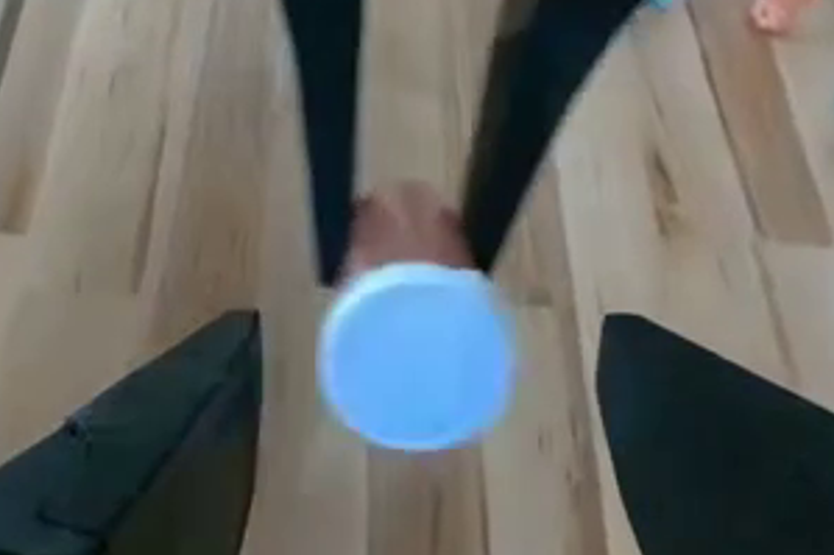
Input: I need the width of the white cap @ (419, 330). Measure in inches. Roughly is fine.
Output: 1 inch
